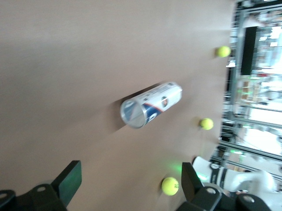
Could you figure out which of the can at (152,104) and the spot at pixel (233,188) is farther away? spot at pixel (233,188)
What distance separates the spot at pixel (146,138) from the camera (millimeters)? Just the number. 545
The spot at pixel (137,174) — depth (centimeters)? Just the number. 53.1
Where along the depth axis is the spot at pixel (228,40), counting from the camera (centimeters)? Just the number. 126.0
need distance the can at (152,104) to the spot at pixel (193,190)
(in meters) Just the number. 0.309
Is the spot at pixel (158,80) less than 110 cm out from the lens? yes
